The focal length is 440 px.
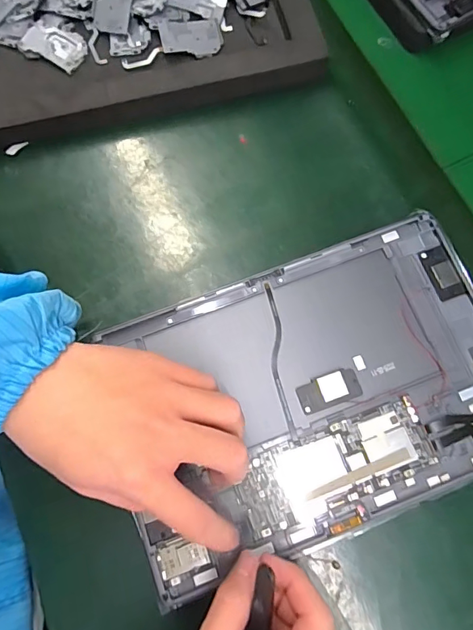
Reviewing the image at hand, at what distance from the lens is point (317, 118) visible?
0.357 m

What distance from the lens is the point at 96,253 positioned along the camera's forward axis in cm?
33.5

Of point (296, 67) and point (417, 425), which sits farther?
point (296, 67)

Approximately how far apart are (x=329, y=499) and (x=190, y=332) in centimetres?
13.5

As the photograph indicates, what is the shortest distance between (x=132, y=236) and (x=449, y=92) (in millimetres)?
321

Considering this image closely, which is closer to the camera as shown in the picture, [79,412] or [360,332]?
[79,412]

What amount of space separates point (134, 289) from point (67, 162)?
0.126 metres

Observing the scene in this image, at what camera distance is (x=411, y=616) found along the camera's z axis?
0.297m

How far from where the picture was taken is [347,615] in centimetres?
29.4

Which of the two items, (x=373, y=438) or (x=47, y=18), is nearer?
(x=373, y=438)

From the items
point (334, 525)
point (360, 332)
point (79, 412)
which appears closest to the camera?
point (79, 412)

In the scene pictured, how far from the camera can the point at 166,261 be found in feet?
1.089

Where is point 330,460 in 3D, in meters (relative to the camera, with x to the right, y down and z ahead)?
(0.058, 0.089, 0.285)

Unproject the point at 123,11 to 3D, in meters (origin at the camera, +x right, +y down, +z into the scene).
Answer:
(-0.093, -0.253, 0.350)

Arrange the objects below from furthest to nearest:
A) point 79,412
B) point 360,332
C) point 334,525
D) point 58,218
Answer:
point 58,218, point 360,332, point 334,525, point 79,412

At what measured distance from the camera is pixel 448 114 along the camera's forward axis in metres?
0.411

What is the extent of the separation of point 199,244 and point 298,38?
190 mm

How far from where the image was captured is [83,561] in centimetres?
31.1

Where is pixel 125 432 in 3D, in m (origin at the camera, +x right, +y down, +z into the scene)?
(-0.054, 0.056, 0.219)

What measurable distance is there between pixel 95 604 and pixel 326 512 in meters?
0.158

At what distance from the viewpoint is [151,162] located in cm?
34.8

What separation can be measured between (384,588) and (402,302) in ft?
0.605

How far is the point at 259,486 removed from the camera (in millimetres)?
282
